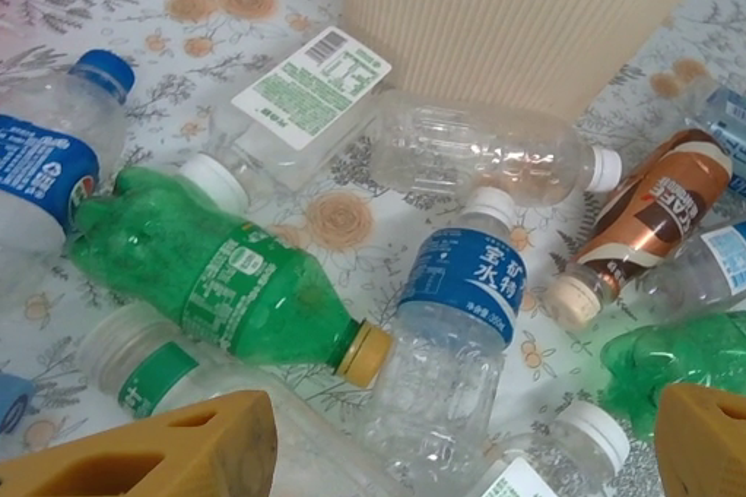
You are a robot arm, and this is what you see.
The side of the gripper that the green bottle seen at 244,293 is on is the left.
The estimated depth of the blue label seen at 467,271 from the camera is 0.29 meters.
The fingertips would draw level with the green bottle seen at 244,293 after a forward move of 0.15 meters.
